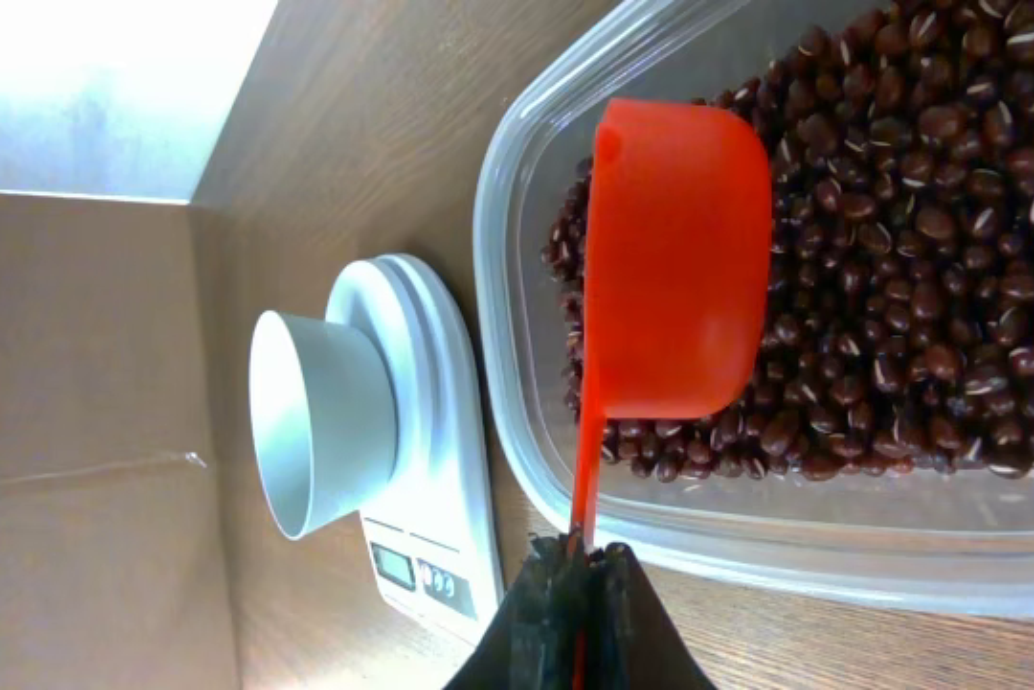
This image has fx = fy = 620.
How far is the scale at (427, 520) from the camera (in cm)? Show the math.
True span ≈ 21.2 cm
Edges: (385, 255), (450, 631)
Span in the image = sqrt((450 - 385)^2 + (631 - 255)^2) = 382 px
Distance = focal length * true span / span in the image = 620 * 21.2 / 382 = 34.4 cm
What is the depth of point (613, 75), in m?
0.143
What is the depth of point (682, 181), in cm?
9.6
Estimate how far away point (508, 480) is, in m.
0.316
